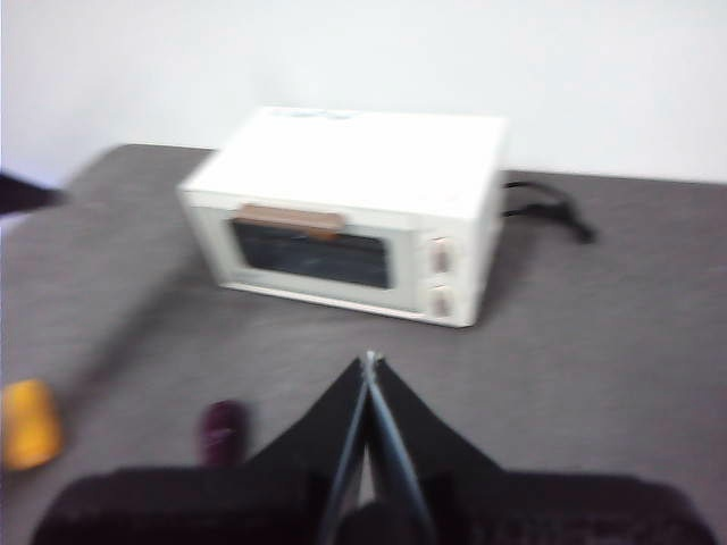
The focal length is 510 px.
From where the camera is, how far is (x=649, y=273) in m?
0.728

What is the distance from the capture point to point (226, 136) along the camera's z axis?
105.7 centimetres

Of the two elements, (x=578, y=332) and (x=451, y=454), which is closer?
(x=451, y=454)

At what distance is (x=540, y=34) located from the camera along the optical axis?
0.776 m

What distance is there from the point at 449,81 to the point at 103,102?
28.49 inches

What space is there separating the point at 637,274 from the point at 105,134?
1.093m

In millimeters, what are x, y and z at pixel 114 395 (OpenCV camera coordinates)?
(-329, 159, 655)

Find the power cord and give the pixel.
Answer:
[551,210]

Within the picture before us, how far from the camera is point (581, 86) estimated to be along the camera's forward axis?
81.4 centimetres

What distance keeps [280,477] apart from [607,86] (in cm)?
89.2

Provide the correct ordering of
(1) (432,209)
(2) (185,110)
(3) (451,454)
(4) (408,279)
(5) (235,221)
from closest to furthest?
(3) (451,454) → (1) (432,209) → (4) (408,279) → (5) (235,221) → (2) (185,110)

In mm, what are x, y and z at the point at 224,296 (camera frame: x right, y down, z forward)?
(-222, 39, 766)

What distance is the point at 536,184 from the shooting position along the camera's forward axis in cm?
87.1

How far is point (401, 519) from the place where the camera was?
0.287ft

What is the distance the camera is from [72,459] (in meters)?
0.595

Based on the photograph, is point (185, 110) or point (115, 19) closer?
point (115, 19)

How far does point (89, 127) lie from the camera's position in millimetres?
1136

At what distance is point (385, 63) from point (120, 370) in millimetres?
627
